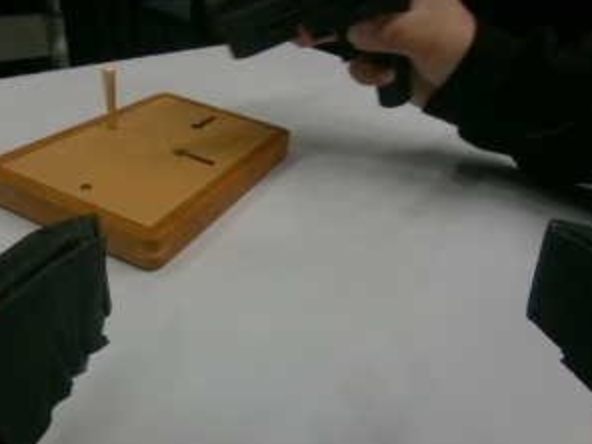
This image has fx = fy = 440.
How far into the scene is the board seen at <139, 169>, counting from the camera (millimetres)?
It's 255 mm away.
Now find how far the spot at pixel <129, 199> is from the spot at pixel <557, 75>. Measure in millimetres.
Straight line: 291 mm.
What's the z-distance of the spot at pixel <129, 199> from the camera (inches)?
That's 9.0 in.
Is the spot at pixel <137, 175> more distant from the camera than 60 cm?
Nope.
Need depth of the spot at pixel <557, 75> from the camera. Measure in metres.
The spot at pixel <557, 75> sits about 0.302 m away.
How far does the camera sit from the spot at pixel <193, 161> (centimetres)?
Roughly 27.2 cm.
